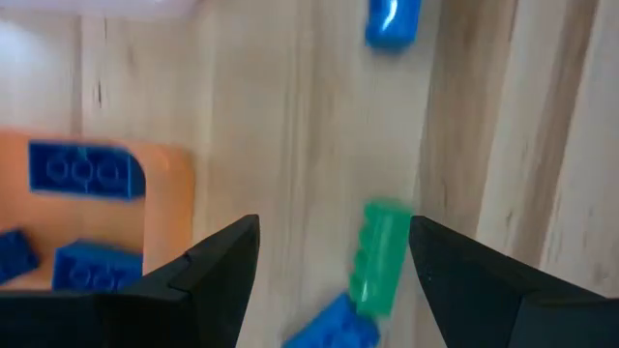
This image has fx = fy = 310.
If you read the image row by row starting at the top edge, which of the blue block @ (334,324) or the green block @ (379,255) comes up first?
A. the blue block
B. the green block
B
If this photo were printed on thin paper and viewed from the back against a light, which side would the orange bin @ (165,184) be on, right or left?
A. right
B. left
A
